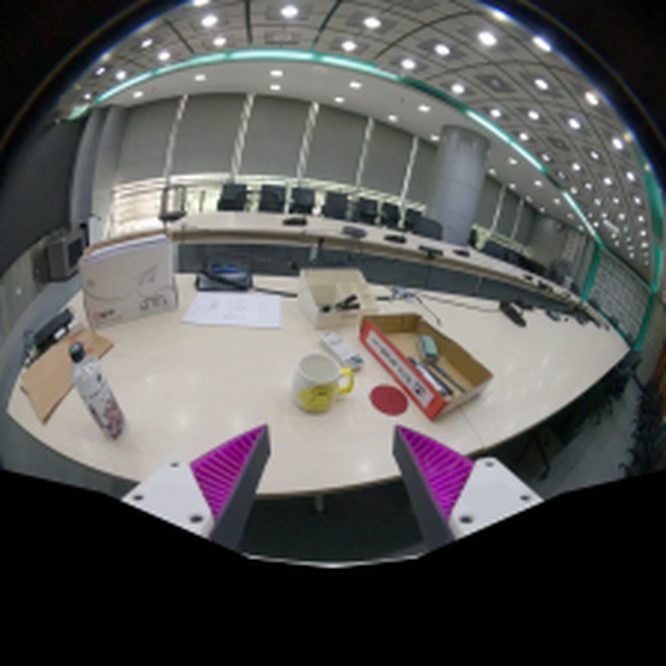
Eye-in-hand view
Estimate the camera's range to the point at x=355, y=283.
865 millimeters.
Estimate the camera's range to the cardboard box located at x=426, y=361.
691 millimeters.
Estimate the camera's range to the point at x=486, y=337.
930 millimeters.
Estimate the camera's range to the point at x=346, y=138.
4426 millimeters.
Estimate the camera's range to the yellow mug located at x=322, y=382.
452 millimeters.
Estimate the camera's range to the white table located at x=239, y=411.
455 millimeters.
